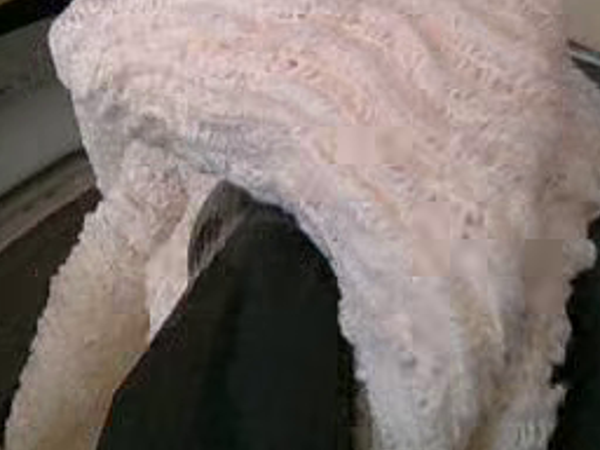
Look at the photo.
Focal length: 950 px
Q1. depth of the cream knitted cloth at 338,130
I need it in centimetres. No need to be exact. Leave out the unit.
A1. 7

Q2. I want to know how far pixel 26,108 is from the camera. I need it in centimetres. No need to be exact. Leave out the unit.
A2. 31

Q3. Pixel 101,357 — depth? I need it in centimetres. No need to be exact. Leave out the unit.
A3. 13

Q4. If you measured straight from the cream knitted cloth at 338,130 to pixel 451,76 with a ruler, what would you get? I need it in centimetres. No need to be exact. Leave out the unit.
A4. 1

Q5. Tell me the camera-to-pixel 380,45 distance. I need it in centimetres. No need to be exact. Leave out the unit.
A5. 7

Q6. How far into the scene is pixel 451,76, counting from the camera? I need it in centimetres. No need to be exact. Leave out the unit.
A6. 7

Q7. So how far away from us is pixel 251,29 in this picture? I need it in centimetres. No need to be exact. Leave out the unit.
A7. 8

